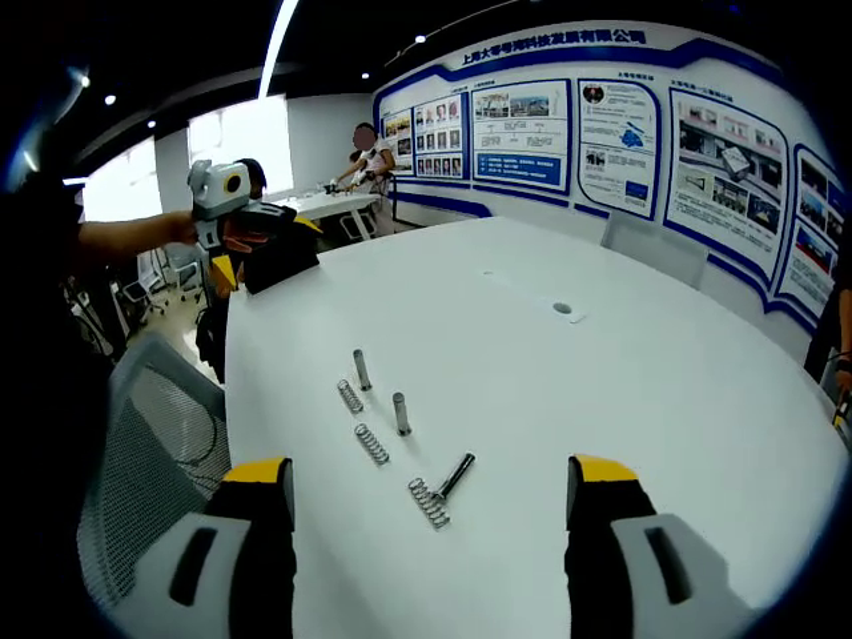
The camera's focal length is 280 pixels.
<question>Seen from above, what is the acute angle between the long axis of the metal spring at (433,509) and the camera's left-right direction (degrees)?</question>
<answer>57 degrees</answer>
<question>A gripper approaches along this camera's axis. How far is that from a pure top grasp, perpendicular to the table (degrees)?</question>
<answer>58 degrees</answer>
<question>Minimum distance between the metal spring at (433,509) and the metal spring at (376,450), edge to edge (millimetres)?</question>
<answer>36 millimeters</answer>
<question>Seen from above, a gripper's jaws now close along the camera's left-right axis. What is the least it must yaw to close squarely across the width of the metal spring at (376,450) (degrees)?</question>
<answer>38 degrees</answer>
